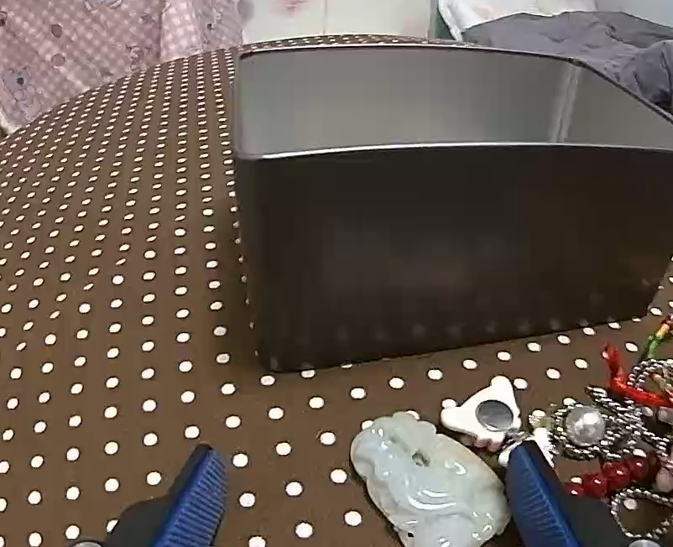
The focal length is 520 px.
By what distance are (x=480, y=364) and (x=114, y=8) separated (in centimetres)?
104.4

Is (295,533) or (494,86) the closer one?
(295,533)

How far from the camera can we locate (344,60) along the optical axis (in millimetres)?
184

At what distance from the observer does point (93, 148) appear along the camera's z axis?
0.897 feet

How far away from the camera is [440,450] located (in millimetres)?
120

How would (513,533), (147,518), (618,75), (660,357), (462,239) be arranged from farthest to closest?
1. (618,75)
2. (660,357)
3. (462,239)
4. (513,533)
5. (147,518)

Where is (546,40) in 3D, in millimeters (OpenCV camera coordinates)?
(596, -692, 1317)

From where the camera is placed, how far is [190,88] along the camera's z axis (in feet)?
1.13

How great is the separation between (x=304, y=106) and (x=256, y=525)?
148mm

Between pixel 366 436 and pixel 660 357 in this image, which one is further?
pixel 660 357

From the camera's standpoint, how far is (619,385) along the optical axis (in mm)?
137

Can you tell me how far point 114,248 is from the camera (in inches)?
7.69

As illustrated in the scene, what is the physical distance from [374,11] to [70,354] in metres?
1.77

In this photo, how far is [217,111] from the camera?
307 mm

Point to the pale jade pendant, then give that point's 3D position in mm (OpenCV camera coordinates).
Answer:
(430,503), at (21, 52, 108)

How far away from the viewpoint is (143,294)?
0.17m

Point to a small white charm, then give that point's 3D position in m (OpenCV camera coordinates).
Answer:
(485,419), at (0.039, 0.038, 0.128)

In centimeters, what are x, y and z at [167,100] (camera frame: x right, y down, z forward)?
(-11.5, -11.9, 32.7)

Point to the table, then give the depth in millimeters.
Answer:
(28, 323), 164 millimeters

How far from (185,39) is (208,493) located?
3.299 ft
